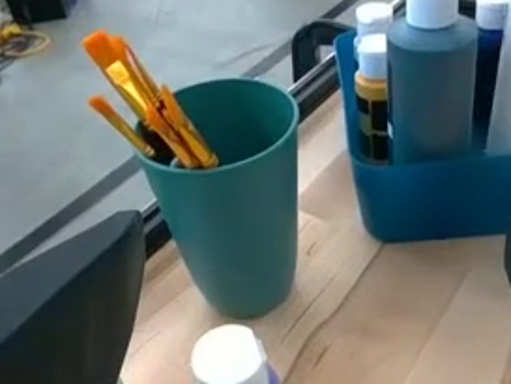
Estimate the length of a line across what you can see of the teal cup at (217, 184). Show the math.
Physical span ≈ 13.1 cm
Edge pixels: (216, 309), (219, 79)
Span in pixels = sqrt((219 - 216)^2 + (309 - 79)^2) = 230 px
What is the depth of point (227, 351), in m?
0.22
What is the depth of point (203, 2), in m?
2.97
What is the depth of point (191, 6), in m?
2.96
